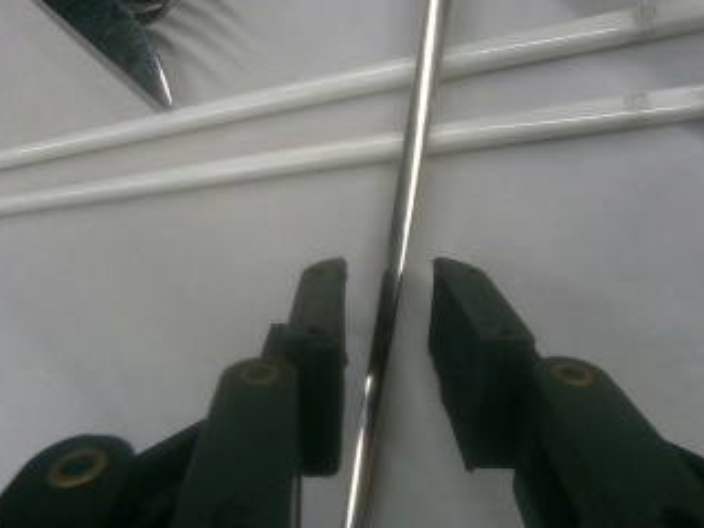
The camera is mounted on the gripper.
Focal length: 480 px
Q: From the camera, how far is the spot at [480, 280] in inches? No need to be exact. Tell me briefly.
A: Its depth is about 3 inches.
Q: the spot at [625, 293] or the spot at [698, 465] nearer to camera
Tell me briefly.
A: The spot at [698, 465], it seems.
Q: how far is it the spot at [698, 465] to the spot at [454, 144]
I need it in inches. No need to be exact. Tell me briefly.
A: Estimated: 3 inches.
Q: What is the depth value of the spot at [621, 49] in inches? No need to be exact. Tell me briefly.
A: Close to 5 inches.
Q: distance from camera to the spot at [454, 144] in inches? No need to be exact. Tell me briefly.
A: I'd say 5 inches.
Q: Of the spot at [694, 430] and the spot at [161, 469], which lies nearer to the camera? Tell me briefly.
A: I'd say the spot at [161, 469].
